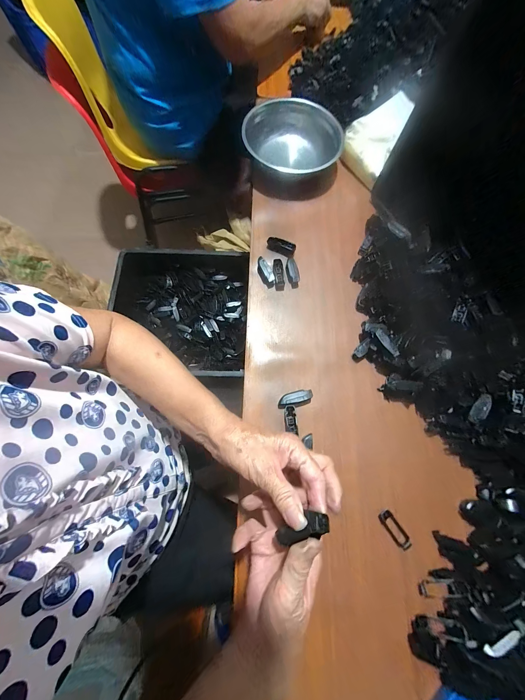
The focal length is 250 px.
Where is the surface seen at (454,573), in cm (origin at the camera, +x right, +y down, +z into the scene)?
(26.3, 30.6, 33.8)

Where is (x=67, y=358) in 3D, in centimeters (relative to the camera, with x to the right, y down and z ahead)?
(-20.1, 0.9, 25.5)

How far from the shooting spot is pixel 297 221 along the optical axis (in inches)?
20.24

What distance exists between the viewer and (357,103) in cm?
59.2

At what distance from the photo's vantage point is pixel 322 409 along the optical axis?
403 millimetres

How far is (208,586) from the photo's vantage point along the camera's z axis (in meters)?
0.423

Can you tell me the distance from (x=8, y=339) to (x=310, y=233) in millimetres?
493

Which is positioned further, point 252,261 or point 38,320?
point 252,261

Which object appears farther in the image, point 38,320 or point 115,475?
point 115,475

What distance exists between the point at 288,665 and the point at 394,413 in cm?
32.7

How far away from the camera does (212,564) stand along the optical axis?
0.445 metres

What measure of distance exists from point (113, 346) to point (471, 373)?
1.683 ft

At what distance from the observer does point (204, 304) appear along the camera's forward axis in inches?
32.91

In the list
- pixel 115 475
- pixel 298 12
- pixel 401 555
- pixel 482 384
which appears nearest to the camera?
pixel 115 475

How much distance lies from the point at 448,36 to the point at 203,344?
77.6 centimetres

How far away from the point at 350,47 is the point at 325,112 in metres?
0.337

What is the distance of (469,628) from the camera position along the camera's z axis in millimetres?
312

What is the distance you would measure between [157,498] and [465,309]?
0.546 metres

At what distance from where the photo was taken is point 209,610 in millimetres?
399

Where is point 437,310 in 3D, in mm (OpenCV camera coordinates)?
(285, -64, 402)

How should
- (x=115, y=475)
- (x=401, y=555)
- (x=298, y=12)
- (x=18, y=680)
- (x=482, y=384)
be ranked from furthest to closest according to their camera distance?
1. (x=298, y=12)
2. (x=482, y=384)
3. (x=401, y=555)
4. (x=115, y=475)
5. (x=18, y=680)

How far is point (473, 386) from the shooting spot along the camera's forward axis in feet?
1.263

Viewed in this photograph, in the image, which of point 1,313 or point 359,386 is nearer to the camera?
point 1,313
